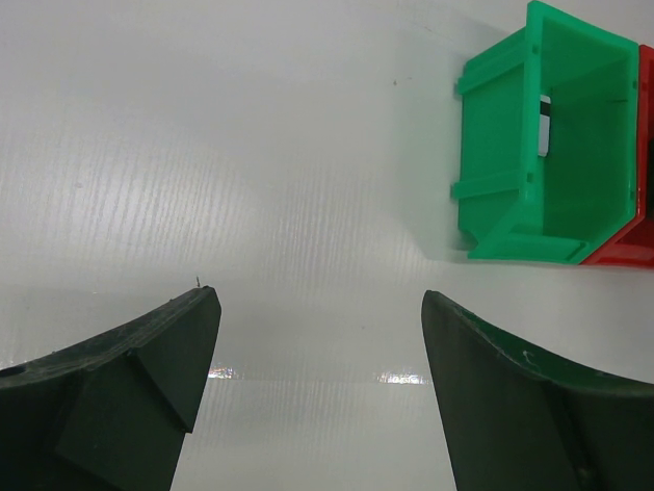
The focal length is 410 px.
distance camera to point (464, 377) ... 3.9 inches
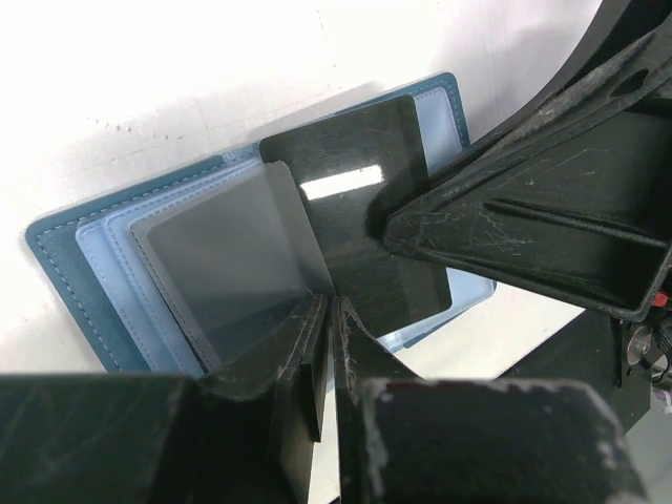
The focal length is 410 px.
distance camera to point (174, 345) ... 5.1 inches
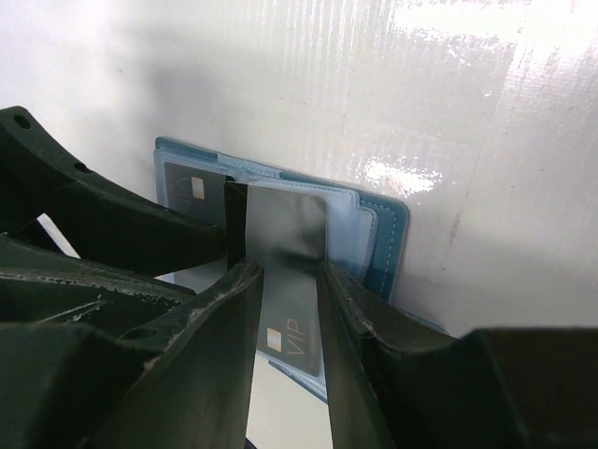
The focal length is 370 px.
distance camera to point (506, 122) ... 4.0 inches
